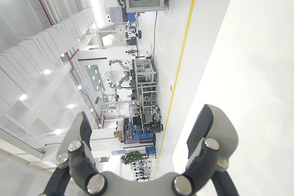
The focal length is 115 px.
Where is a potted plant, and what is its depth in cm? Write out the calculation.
Location: (131, 157)
Edge pixels: (121, 161), (142, 153)
Span in the image = √((142 − 121)² + (161 − 153)²) = 22 px
True span ≈ 114.8 cm
Depth = focal length × true span / span in the image = 115 × 114.8 / 22 = 600.1 cm
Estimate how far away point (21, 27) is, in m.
2.890
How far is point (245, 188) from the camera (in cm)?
24.3
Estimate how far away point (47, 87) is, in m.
4.244
